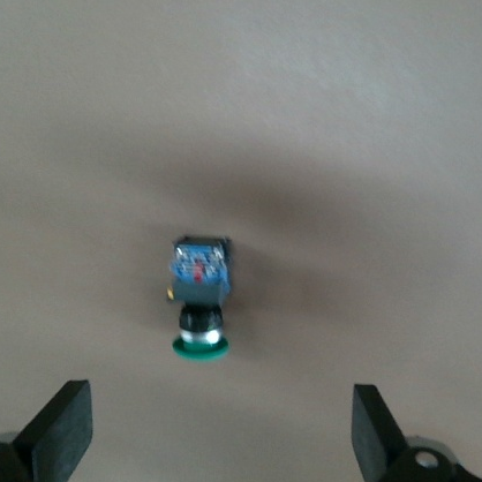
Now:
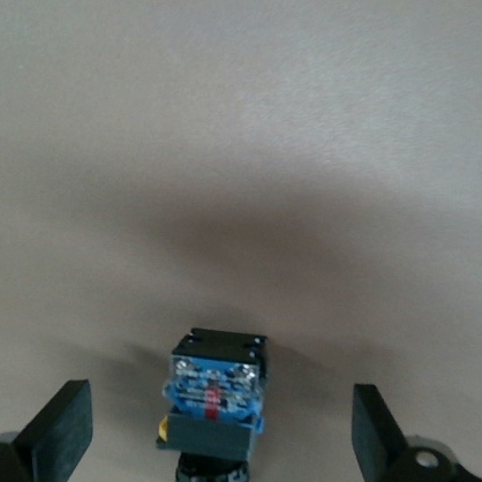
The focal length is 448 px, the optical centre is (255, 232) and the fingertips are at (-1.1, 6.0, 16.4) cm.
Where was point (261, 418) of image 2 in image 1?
[226, 281]
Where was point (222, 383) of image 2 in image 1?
[203, 261]
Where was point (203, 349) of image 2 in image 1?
[191, 242]
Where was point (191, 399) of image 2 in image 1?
[186, 272]
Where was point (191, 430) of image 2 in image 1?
[187, 289]
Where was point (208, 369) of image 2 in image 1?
[194, 253]
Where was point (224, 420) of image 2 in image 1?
[205, 283]
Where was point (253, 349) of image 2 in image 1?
[221, 242]
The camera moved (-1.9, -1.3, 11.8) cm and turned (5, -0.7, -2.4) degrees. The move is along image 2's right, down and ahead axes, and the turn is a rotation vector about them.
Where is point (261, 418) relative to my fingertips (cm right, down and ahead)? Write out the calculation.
In image 1: (226, 281)
Lens distortion: small
Corrected for the turn = (226, 281) rotated by (-5, 0.7, 2.4) degrees = (228, 320)
Disparity in y = 320 − 418 = -98 px
Pixels from centre = 320 − 232 = 88 px
Depth = (focal length × move down − pixels from centre × move ahead) ÷ disparity = (448 × (-1.3) − 88 × 11.8) ÷ (-98) = (-582.4 − 1038.4) ÷ (-98) = -1620.8 ÷ (-98) = 16.5 cm
Right of the camera = (x − centre x) × depth ÷ focal length = (261 − 255) × 16.5 ÷ 448 = 0.2 cm
Down from the camera = (y − centre y) × depth ÷ focal length = (418 − 232) × 16.5 ÷ 448 = 6.9 cm
Offset = (right, down, depth) − fingertips = (0.2, 6.9, 16.5) − (-1.1, 6.0, 16.4) = (1.3, 0.9, 0.1) cm
Between the fingers? yes
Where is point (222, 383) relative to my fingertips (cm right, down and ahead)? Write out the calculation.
In image 1: (203, 261)
Lens distortion: small
Corrected for the turn = (203, 261) rotated by (-5, 0.7, 2.4) degrees = (206, 298)
Disparity in y = 298 − 383 = -85 px
Pixels from centre = 298 − 232 = 66 px
Depth = (focal length × move down − pixels from centre × move ahead) ÷ disparity = (448 × (-1.3) − 66 × 11.8) ÷ (-85) = (-582.4 − 778.8) ÷ (-85) = -1361.2 ÷ (-85) = 16.0 cm
Right of the camera = (x − centre x) × depth ÷ focal length = (222 − 255) × 16.0 ÷ 448 = -1.2 cm
Down from the camera = (y − centre y) × depth ÷ focal length = (383 − 232) × 16.0 ÷ 448 = 5.4 cm
Offset = (right, down, depth) − fingertips = (-1.2, 5.4, 16.0) − (-1.1, 6.0, 16.4) = (-0.1, -0.6, -0.4) cm
Between the fingers? yes
